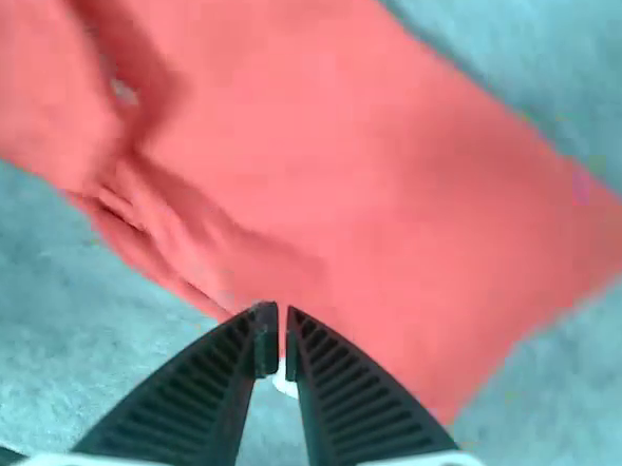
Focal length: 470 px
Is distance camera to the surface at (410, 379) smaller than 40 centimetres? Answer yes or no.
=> Yes
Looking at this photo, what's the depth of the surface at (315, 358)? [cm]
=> Approx. 11.2 centimetres
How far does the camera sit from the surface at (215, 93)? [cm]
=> Approx. 18.6 centimetres
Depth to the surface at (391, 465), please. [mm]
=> Approx. 74 millimetres
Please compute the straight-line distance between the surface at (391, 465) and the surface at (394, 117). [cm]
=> Approx. 14.3 centimetres
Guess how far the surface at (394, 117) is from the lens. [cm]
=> Approx. 18.9 centimetres
